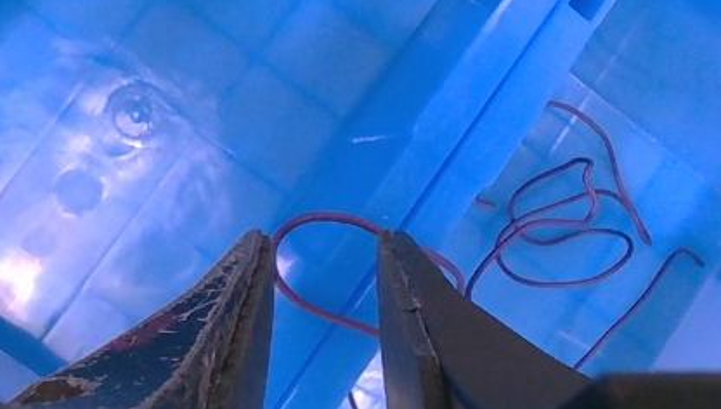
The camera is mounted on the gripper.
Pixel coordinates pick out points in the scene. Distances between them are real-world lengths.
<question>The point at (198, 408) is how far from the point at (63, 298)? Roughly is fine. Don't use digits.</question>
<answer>twenty-one centimetres</answer>
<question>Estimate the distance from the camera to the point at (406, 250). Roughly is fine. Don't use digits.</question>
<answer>thirteen centimetres</answer>
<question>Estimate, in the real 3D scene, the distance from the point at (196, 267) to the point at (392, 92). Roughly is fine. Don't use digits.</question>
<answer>ten centimetres</answer>
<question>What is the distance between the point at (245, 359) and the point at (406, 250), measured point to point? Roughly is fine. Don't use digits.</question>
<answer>four centimetres</answer>
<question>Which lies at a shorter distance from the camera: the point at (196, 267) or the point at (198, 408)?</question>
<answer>the point at (198, 408)</answer>
